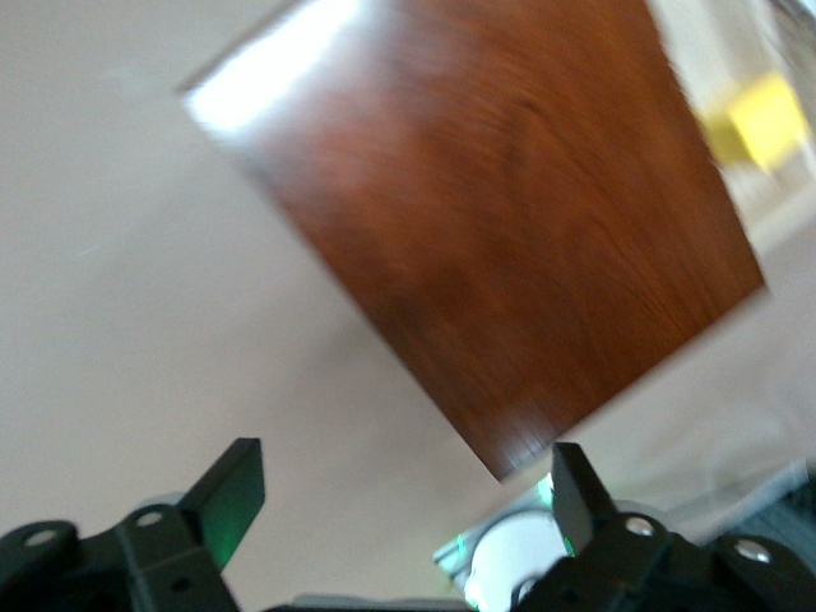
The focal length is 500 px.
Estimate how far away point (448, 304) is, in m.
0.330
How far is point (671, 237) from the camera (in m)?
0.349
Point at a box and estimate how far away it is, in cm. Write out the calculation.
Location: (499, 217)
Opposite edges: (341, 284), (660, 45)
Apparent size = √((660 − 341)² + (284 − 45)²) = 399 px
Real size ≈ 25.0 cm
Depth = focal length × real size / apparent size = 500 × 25.0 / 399 = 31.3 cm
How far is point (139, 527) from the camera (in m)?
0.097
